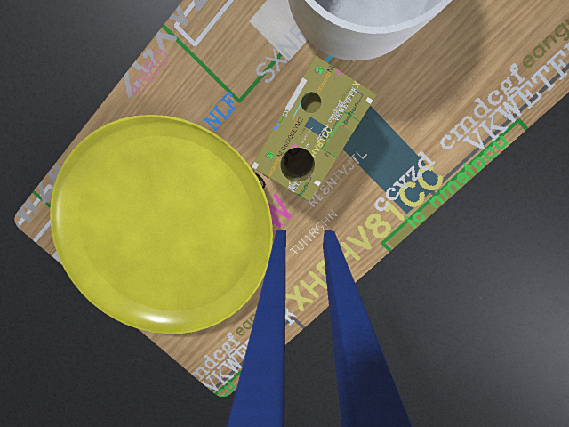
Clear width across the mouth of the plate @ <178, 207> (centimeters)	18.0
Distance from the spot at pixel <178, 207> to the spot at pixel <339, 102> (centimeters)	15.5
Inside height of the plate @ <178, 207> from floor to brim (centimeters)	1.2
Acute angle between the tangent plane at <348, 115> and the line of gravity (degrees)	90
